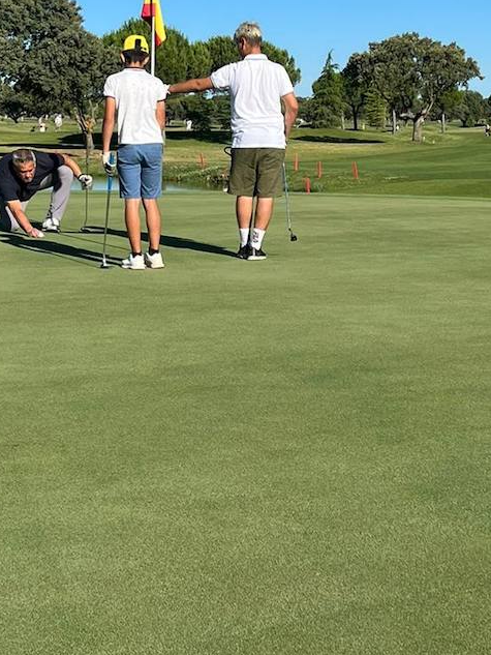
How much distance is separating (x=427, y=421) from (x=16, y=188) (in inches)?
380

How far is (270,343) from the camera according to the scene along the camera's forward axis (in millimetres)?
7533

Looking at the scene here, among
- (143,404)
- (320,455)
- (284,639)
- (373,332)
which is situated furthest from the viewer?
(373,332)

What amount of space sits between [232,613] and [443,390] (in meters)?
3.08

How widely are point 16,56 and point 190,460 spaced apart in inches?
2766

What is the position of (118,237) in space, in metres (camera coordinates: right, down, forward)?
(-1.65, -1.17, 14.78)

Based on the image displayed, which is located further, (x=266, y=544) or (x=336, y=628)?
(x=266, y=544)

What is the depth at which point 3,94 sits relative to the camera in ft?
245

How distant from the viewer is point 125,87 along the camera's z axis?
11669mm

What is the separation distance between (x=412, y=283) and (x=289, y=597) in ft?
23.0

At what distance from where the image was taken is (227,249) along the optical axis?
43.3 feet

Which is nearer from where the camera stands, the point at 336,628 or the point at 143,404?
the point at 336,628

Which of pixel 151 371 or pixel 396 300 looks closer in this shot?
pixel 151 371

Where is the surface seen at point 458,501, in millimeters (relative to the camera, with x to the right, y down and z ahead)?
(823, 670, 4395)

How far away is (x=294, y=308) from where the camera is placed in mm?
8902

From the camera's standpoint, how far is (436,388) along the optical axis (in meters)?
6.27

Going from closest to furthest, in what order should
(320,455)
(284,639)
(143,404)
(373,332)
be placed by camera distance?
(284,639) → (320,455) → (143,404) → (373,332)

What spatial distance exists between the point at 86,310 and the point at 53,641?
5.82m

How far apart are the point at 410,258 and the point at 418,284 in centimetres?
193

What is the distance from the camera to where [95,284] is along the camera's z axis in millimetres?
10438

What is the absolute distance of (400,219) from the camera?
56.3ft

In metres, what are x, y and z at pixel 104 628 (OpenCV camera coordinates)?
(-0.41, 0.87, 3.31)

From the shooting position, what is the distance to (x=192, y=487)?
4.56 meters
